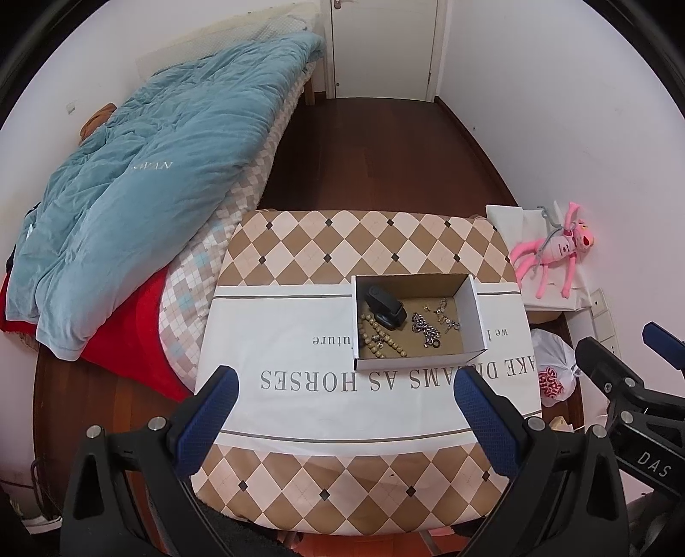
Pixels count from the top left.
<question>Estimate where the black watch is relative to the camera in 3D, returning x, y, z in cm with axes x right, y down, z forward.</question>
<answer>[5.8, 2.5, 37.3]</answer>
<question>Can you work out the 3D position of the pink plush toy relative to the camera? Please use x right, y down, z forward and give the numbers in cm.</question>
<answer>[72.6, -13.3, 70.3]</answer>
